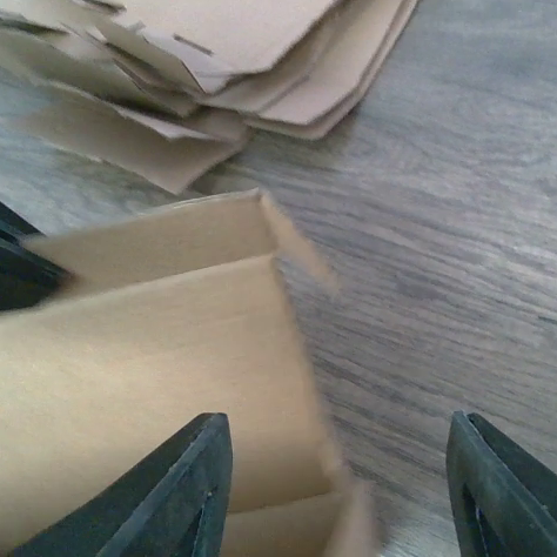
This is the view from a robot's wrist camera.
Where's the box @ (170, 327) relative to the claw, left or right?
left
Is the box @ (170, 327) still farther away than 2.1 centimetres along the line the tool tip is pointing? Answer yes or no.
yes
